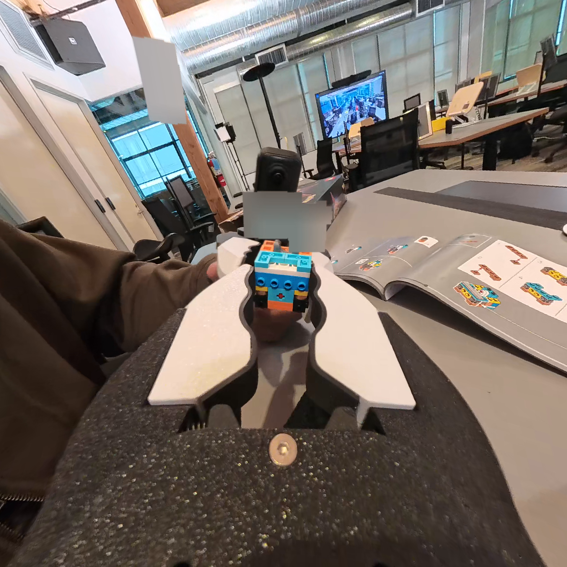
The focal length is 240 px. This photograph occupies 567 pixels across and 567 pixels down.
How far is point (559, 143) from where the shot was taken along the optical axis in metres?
3.064

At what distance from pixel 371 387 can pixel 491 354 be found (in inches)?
7.26

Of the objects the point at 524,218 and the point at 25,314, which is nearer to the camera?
the point at 25,314

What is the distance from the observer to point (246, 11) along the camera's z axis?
11.382 ft

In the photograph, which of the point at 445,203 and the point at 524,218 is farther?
the point at 445,203

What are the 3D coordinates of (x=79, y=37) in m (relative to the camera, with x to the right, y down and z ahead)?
(-2.505, -3.024, 2.919)

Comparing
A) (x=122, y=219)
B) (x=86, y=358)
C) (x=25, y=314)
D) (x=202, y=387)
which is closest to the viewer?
(x=202, y=387)

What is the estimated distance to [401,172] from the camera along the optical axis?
2.148 m

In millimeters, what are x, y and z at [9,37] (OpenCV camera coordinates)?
(-2659, -2384, 2304)

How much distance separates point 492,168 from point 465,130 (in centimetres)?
41.8

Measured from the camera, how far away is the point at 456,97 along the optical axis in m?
2.397

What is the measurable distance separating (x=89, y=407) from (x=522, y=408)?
0.224 m

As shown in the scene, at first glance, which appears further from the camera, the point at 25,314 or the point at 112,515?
the point at 25,314

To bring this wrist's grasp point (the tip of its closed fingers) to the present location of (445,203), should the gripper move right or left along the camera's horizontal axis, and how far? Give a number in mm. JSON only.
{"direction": "right", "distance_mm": 316}

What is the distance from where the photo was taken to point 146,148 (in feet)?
16.226

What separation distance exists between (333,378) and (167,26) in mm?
5211

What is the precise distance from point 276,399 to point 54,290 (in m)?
0.305

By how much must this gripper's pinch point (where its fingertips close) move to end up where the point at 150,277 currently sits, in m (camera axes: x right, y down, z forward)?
(-0.191, 0.000, 0.196)

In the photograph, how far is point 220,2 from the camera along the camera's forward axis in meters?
3.369

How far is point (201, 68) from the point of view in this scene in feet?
13.834

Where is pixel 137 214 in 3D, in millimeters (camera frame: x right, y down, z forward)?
(-2254, -1064, 3671)

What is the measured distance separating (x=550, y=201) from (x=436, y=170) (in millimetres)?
397

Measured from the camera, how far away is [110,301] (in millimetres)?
337

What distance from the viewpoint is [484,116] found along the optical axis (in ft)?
13.096

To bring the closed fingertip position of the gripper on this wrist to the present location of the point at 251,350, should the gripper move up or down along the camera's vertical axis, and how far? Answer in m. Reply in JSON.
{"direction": "down", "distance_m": 0.030}

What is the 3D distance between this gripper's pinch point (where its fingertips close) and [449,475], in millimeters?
112

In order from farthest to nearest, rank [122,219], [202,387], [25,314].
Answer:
1. [122,219]
2. [25,314]
3. [202,387]
